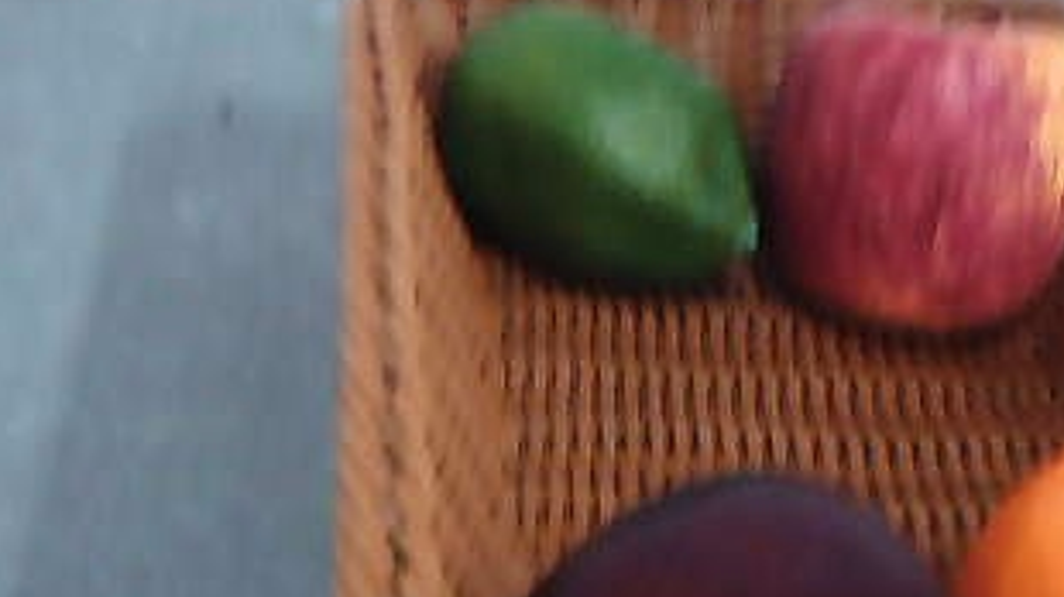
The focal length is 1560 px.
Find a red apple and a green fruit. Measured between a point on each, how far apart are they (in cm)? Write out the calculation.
Red apple: pixel (924, 159), depth ≈ 32.9 cm
Green fruit: pixel (592, 145), depth ≈ 34.5 cm
Difference in the image plane ≈ 6.9 cm
Depth difference = 34.5 - 32.9 = 1.6 cm
Total distance = √(difference in the image plane² + depth difference²) = √(6.9² + 1.6²) = 7.1 cm
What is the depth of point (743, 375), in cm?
35.0
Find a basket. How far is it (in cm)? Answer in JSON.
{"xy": [523, 403], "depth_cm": 33.4}
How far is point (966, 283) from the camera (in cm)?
33.7
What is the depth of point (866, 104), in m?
0.33
